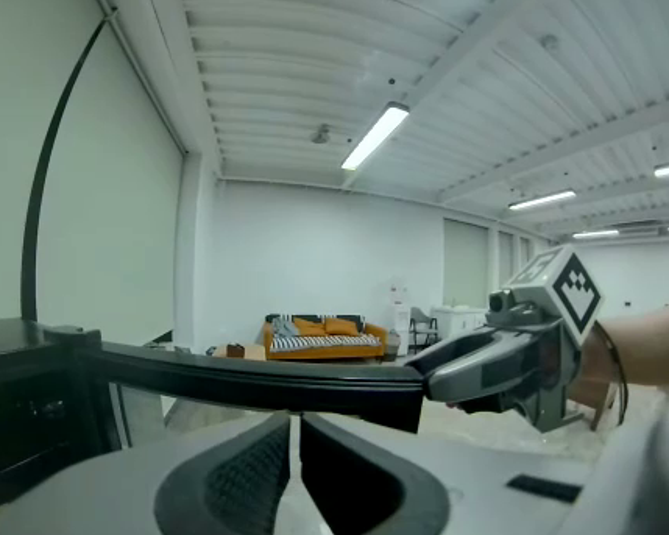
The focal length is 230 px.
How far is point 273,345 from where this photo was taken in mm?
2917

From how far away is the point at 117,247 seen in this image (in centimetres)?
113.4

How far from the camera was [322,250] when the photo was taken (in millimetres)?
3896

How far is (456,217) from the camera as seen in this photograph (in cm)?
494.8

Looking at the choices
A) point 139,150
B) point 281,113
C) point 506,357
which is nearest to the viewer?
point 506,357

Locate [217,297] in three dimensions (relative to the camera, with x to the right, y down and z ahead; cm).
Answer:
(-177.8, 43.2, 328.7)

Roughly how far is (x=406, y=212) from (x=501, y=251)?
9.557 feet

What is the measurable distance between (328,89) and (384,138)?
0.705 m

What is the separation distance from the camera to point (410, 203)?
4565 millimetres

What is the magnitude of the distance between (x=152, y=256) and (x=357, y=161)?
7.933 feet

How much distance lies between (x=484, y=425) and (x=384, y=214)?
3.536 meters

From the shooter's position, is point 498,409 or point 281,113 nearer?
point 498,409

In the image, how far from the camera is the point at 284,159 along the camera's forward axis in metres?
3.390

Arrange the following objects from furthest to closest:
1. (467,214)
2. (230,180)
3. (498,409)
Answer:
(467,214)
(230,180)
(498,409)

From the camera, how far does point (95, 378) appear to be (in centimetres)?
17.2

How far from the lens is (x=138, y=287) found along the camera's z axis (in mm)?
1403

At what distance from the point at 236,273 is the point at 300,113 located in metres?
2.375

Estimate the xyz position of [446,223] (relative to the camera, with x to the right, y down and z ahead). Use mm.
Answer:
(2361, -939, 4873)

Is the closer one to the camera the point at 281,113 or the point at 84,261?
the point at 84,261

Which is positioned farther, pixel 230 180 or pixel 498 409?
pixel 230 180

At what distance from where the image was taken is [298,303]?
3707 mm

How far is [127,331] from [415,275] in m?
4.411

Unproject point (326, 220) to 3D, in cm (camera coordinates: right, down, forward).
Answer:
(-12.2, -78.7, 396.2)
